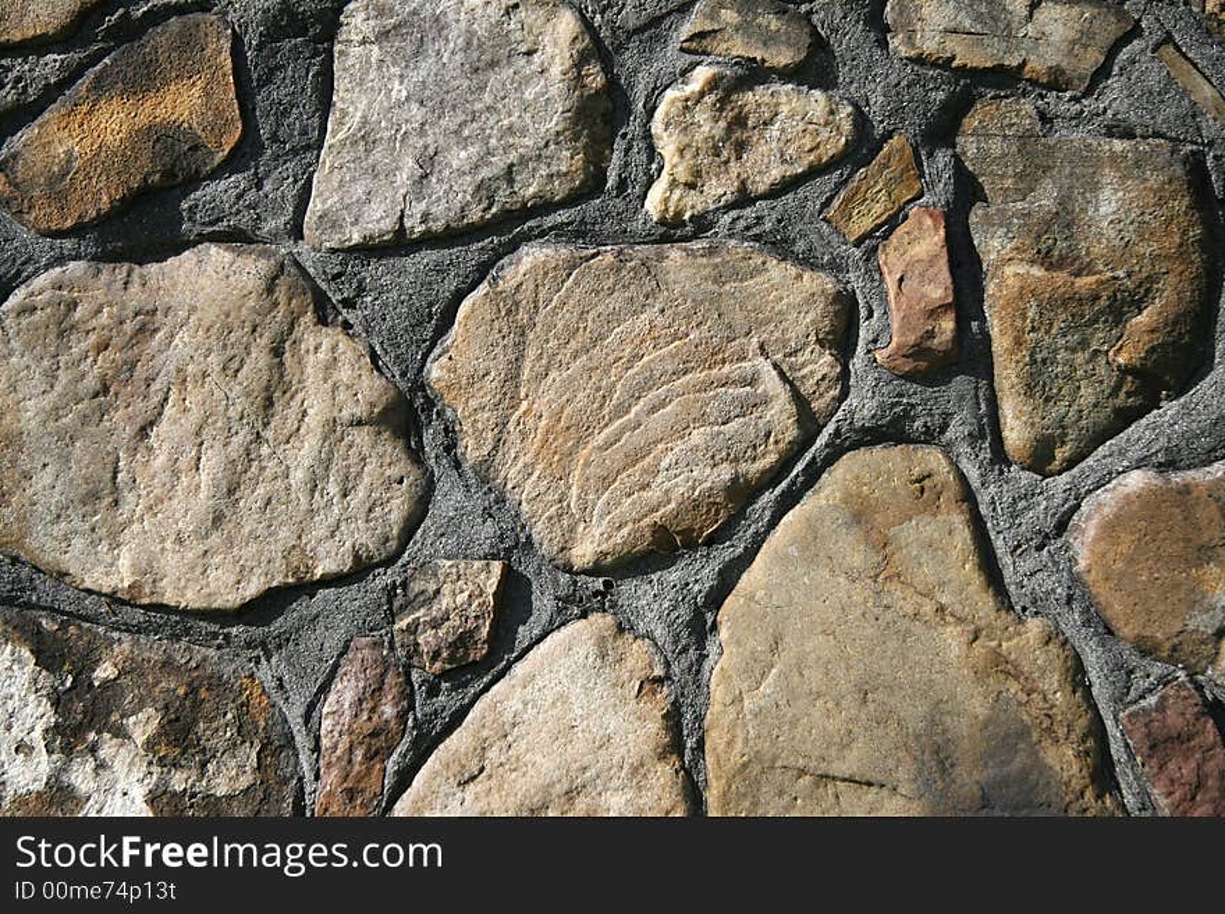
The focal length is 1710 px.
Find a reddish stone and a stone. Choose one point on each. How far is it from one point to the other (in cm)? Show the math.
Reddish stone: pixel (918, 295), depth ~ 111.4 cm
Stone: pixel (641, 387), depth ~ 113.0 cm
Offset across the image ~ 18.9 cm
Depth offset = 113.0 - 111.4 = 1.6 cm
Straight-line distance = sqrt(offset across the image**2 + depth offset**2) = sqrt(18.9**2 + 1.6**2) = 19.0 cm
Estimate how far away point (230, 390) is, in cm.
114.3
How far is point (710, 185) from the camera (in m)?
1.13
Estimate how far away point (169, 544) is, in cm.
114.7
